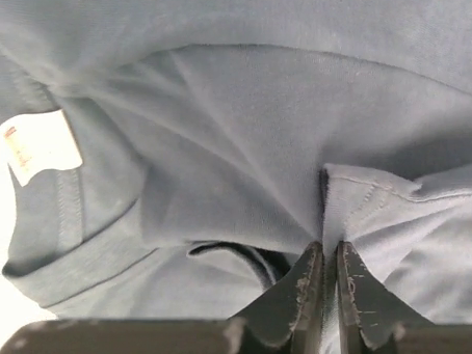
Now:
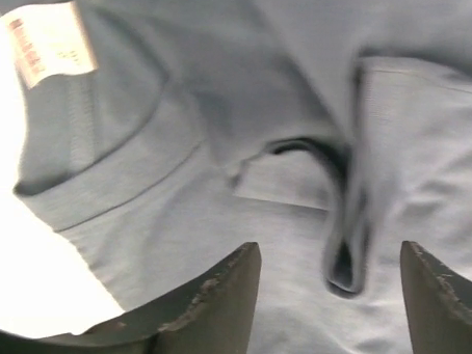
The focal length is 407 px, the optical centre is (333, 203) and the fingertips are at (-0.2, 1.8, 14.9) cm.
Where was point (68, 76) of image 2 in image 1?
[57, 170]
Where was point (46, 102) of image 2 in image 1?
[35, 192]
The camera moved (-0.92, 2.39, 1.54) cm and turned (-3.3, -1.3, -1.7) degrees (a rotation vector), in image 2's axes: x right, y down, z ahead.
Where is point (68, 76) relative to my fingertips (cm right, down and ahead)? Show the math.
Same point in image 1: (57, 170)
Lens distortion: small
With the camera's turn undone = (57, 170) rotated by (3.3, 1.3, 1.7) degrees = (70, 139)
Parallax in y = 139 - 76 = 63 px
Pixels from centre = 139 - 203 = -64 px
Depth = (focal length * move down - pixels from centre * move ahead) / parallax = (407 * 2.39 - (-64) * 1.54) / 63 = (972.73 - (-98.56)) / 63 = 1071.29 / 63 = 17.0 cm
Right of the camera ~ -11.2 cm
Down from the camera ~ -5.4 cm
Offset = (right, down, depth) - fingertips = (-11.2, -5.4, 17.0) - (-0.2, 1.8, 14.9) = (-11.0, -7.2, 2.1) cm
Would the fingertips close on that exact spot? no
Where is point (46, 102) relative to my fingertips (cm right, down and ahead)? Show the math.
Same point in image 1: (35, 192)
Lens distortion: small
With the camera's turn undone = (35, 192) rotated by (3.3, 1.3, 1.7) degrees = (49, 160)
Parallax in y = 160 - 102 = 58 px
Pixels from centre = 160 - 203 = -43 px
Depth = (focal length * move down - pixels from centre * move ahead) / parallax = (407 * 2.39 - (-43) * 1.54) / 58 = (972.73 - (-66.22)) / 58 = 1038.95 / 58 = 17.9 cm
Right of the camera ~ -12.8 cm
Down from the camera ~ -4.5 cm
Offset = (right, down, depth) - fingertips = (-12.8, -4.5, 17.9) - (-0.2, 1.8, 14.9) = (-12.6, -6.3, 3.0) cm
Would the fingertips close on that exact spot? no
